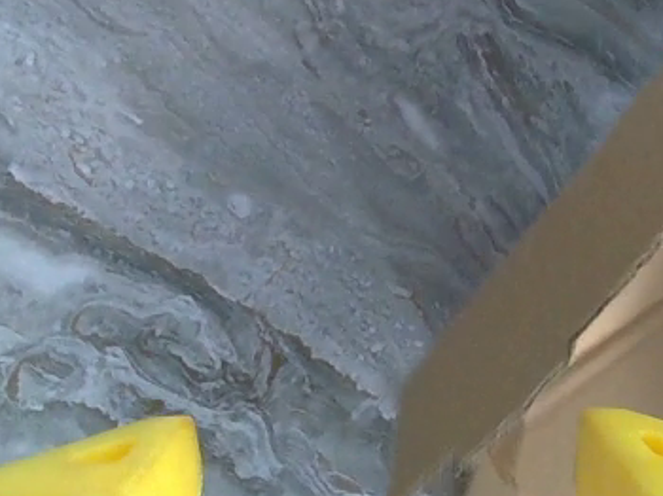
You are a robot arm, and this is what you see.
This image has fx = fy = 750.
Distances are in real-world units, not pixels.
Operator: Tell me the distance between pixel (495, 27) and pixel (31, 243).
Robot: 295 millimeters.
Operator: Which one's further back, pixel (550, 36) or pixel (629, 394)?
Robot: Pixel (550, 36).
Operator: From where this photo was taken, how far away is pixel (610, 31)?
Robot: 504 millimeters.
Operator: Is pixel (139, 125) more remote from the camera than pixel (495, 27)? Yes or no?
Robot: No.
Operator: Is pixel (31, 243) nearer the camera than pixel (402, 108) is? Yes or no?
Robot: Yes.
Operator: Estimate the real-world distance between pixel (402, 108) and pixel (610, 31).
Robot: 228 millimeters.
